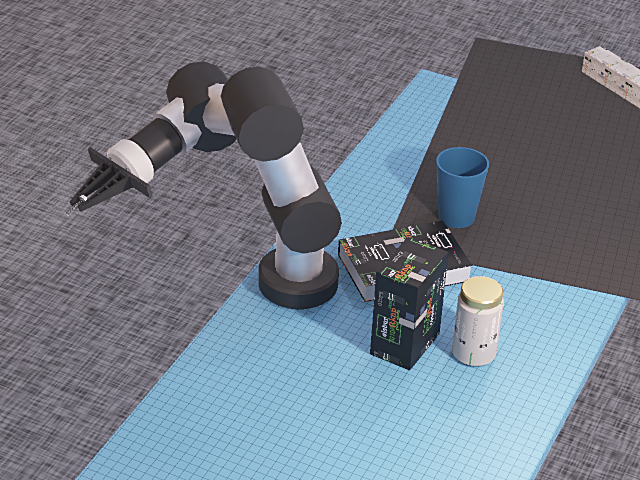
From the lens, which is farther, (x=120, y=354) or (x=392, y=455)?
(x=120, y=354)

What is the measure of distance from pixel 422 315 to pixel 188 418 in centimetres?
35.3

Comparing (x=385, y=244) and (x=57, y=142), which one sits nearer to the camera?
(x=385, y=244)

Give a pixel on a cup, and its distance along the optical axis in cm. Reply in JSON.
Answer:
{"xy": [460, 185], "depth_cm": 249.1}

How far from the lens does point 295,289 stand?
7.763ft

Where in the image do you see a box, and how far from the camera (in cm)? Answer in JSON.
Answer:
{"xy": [408, 303], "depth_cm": 221.9}

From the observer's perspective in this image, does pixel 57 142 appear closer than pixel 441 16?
Yes

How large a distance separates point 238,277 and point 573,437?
0.789 m

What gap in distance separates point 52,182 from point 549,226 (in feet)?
4.744

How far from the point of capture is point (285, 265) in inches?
93.31

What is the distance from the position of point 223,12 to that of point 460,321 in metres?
2.175

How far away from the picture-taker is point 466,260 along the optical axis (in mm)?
2440

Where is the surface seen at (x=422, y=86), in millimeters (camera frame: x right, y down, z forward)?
(182, -273, 2882)

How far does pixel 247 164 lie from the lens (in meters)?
3.725

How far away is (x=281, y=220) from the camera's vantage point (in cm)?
228.9

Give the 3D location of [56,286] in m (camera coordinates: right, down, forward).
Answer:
(-0.545, 0.096, 3.353)

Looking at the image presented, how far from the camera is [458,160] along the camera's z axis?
255.2cm

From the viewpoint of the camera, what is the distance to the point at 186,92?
7.498 ft

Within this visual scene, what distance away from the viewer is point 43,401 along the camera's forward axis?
308.2cm
